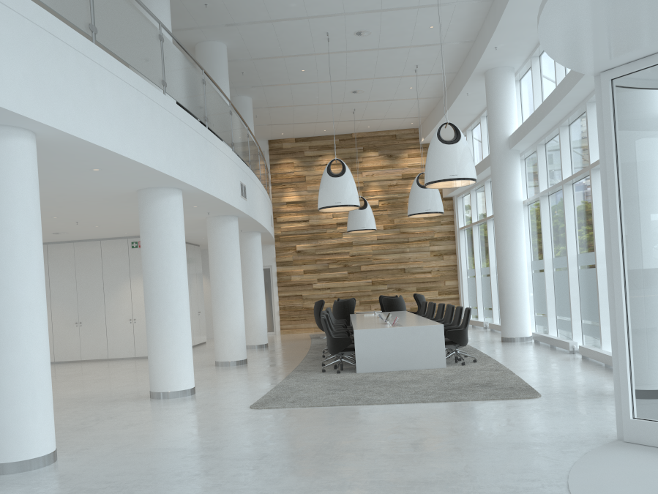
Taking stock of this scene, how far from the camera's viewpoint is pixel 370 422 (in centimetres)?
682

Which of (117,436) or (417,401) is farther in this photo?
(417,401)

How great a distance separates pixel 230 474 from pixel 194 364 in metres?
9.05

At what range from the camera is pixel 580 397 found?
7.48 meters

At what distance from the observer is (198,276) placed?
20.0 meters

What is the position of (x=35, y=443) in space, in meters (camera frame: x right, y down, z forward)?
(-2.65, 1.77, 5.73)

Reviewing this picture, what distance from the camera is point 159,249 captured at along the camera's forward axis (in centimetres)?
949

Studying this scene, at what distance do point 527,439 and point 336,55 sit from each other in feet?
36.7

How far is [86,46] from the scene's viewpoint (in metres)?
6.77

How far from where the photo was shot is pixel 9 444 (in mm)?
5614

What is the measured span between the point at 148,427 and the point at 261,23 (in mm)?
8588

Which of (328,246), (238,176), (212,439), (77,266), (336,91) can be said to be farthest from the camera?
(328,246)

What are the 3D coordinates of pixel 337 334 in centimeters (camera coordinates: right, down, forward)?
(15, 159, 1179)

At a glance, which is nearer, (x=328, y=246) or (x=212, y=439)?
(x=212, y=439)

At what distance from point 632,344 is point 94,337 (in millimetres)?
13864

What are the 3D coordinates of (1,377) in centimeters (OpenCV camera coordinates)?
(-289, 115, 565)

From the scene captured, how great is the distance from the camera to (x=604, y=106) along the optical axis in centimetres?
556

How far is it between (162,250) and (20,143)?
370 cm

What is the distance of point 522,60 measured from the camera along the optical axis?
569 inches

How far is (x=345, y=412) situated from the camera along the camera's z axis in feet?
24.5

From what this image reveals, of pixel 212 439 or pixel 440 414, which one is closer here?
pixel 212 439

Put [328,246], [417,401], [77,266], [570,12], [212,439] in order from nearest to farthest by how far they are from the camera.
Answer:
[570,12], [212,439], [417,401], [77,266], [328,246]

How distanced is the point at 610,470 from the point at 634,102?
2926 mm
